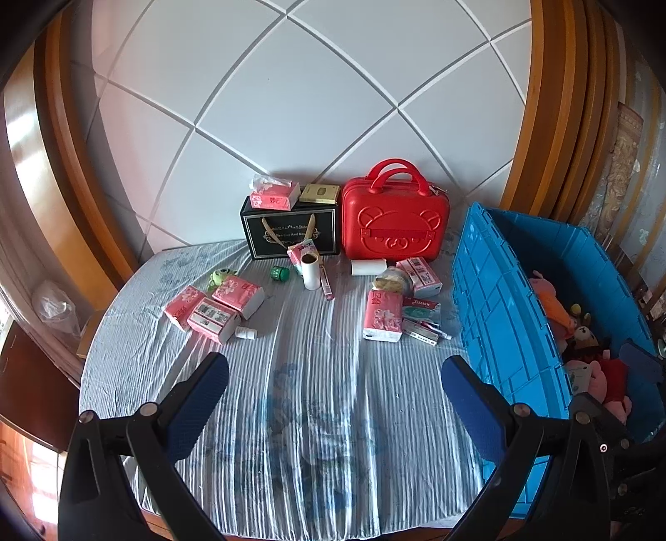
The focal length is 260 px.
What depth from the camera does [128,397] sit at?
461mm

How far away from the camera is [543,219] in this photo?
0.452m

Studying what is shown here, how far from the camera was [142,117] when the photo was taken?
50.2cm

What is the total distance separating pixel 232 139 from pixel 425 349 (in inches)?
30.80

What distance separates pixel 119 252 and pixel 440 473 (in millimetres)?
1206

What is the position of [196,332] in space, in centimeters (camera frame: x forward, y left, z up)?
(61.0, 36.6, -13.7)

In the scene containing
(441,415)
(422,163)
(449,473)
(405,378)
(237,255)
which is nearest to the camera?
(449,473)

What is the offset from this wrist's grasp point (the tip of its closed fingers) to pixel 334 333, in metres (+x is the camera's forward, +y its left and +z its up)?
(0.481, -0.006, -0.091)

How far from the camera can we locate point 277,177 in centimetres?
67.0

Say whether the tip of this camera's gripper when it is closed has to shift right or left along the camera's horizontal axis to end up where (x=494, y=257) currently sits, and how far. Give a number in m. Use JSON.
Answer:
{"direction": "right", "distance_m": 0.275}

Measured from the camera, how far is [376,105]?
23.32 inches

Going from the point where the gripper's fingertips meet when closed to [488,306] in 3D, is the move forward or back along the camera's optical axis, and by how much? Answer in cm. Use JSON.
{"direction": "forward", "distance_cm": 25.5}

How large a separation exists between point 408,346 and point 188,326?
57.4 centimetres

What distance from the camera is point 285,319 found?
2.107ft

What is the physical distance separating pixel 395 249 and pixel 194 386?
2.241 ft

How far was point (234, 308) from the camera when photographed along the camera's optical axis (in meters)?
0.612

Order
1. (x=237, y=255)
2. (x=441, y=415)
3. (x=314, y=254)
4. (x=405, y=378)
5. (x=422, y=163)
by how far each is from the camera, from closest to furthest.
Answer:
(x=441, y=415) < (x=405, y=378) < (x=314, y=254) < (x=422, y=163) < (x=237, y=255)

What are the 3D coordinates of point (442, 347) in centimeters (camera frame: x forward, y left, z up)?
(57.0, -26.8, -16.1)

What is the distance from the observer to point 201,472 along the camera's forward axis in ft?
1.204

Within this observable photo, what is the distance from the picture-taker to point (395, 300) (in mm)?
605

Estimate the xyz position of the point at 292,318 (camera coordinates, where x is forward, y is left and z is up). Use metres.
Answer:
(0.646, 0.102, -0.093)

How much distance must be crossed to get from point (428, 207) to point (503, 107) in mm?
499

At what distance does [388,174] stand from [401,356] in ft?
1.453

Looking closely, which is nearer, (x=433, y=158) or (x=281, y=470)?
(x=281, y=470)

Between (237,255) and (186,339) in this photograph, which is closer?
(186,339)

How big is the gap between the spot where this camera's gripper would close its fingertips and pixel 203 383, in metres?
0.068
